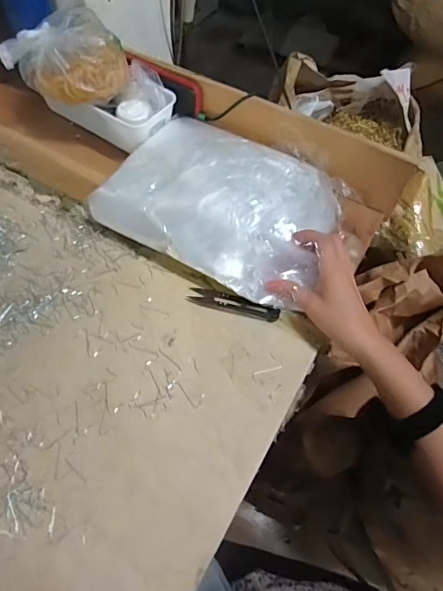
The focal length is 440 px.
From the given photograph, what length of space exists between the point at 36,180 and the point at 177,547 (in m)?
0.47

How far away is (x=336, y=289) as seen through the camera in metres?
0.45

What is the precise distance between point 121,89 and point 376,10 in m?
1.92

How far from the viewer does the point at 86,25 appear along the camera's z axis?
52.6cm

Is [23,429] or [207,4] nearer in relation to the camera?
[23,429]

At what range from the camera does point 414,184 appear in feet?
2.09

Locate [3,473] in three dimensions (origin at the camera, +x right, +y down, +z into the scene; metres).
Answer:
(-0.194, 0.159, 0.383)

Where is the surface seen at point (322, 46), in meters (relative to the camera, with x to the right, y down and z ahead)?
(0.488, -1.208, 2.156)

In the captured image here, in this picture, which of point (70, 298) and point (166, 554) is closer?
point (166, 554)

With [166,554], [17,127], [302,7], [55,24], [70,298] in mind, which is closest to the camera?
[166,554]

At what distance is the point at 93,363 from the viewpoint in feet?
1.45

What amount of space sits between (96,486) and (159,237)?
0.866 ft

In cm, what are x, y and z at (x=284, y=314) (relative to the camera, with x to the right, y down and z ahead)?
(7.0, 2.1, 49.1)

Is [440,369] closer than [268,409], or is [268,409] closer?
[268,409]

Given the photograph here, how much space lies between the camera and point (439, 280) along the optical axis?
0.59m

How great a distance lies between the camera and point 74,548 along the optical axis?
0.36 meters

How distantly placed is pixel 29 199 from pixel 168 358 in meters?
0.28

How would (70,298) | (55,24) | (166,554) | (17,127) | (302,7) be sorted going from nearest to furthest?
(166,554), (70,298), (55,24), (17,127), (302,7)

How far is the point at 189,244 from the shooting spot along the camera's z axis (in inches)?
19.22

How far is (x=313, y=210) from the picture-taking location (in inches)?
20.58

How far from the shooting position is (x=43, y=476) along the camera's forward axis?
38.5cm

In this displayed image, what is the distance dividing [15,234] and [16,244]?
15 millimetres

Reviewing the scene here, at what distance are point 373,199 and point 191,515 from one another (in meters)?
0.44
